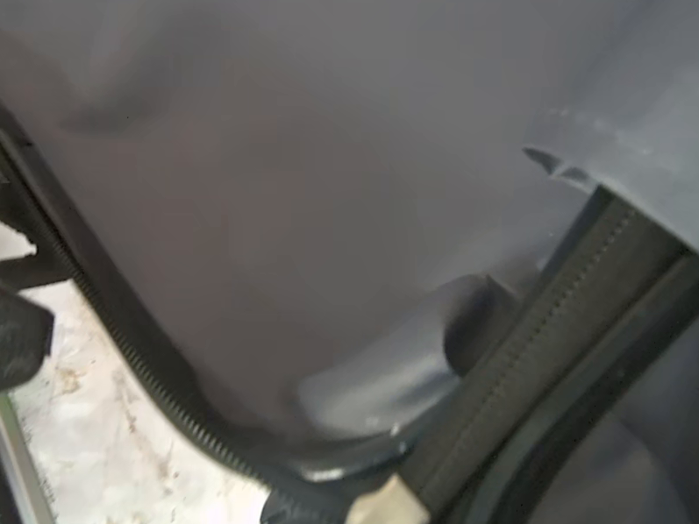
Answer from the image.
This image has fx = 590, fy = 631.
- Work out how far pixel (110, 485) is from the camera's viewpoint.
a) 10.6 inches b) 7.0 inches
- a
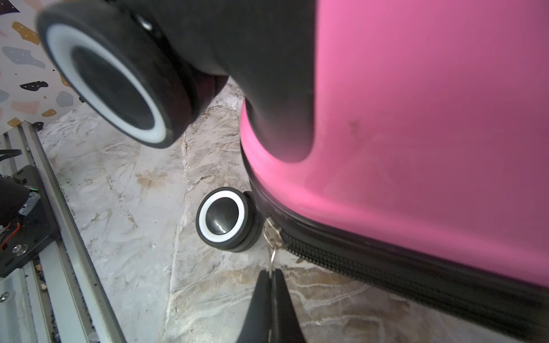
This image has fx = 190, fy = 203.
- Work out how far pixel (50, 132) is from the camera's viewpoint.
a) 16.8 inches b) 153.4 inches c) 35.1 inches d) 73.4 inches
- a
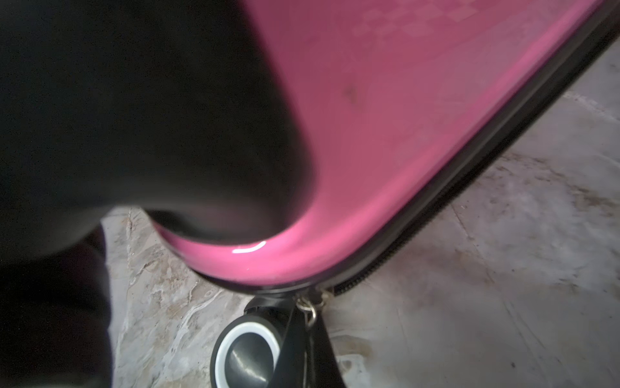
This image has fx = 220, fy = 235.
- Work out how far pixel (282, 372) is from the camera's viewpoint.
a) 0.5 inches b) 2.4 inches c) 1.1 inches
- b
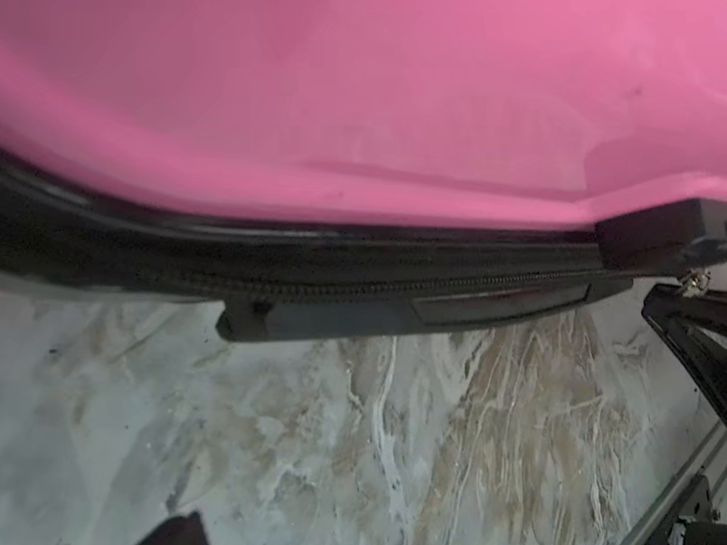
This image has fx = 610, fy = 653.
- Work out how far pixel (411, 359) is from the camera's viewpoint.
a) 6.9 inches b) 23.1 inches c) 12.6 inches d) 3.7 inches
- c
